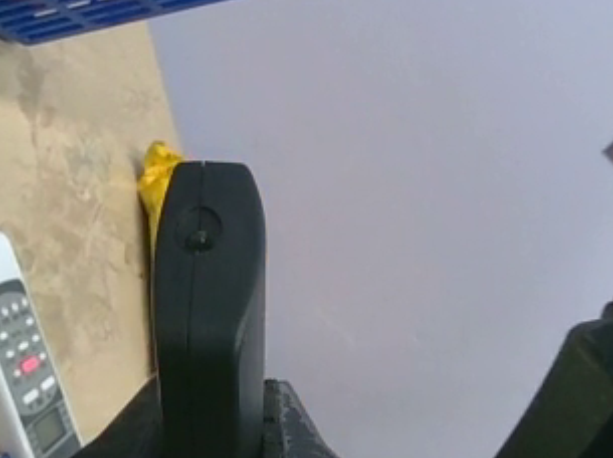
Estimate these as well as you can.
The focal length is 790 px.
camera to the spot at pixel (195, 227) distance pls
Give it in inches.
about 3.8 in
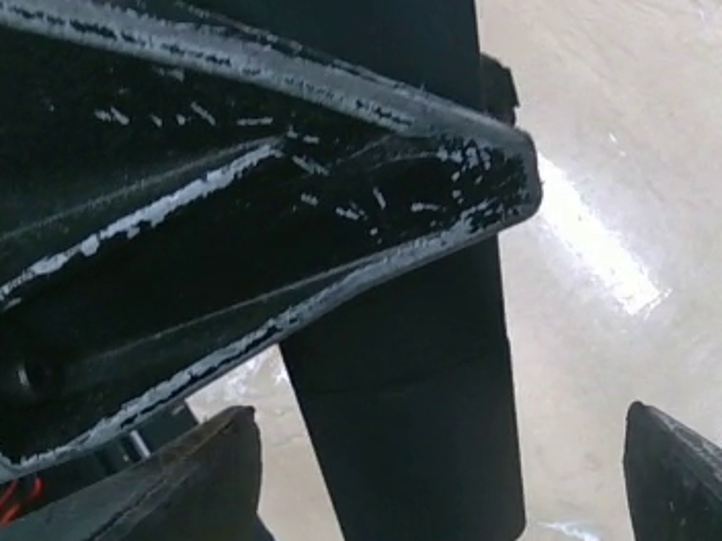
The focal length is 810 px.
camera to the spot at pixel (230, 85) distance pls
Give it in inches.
about 3.7 in
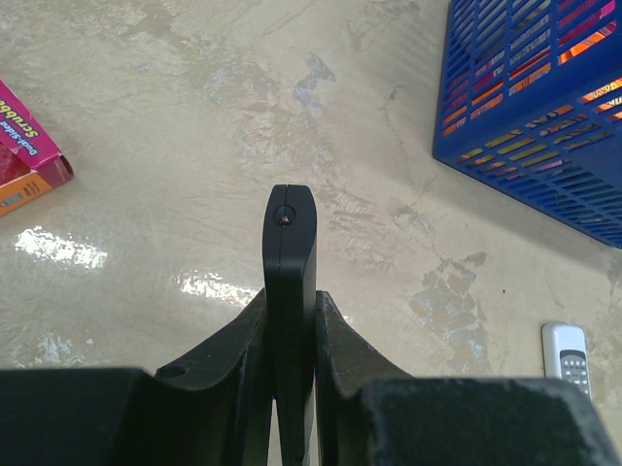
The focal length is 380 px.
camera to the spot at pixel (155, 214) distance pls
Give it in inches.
about 10.3 in
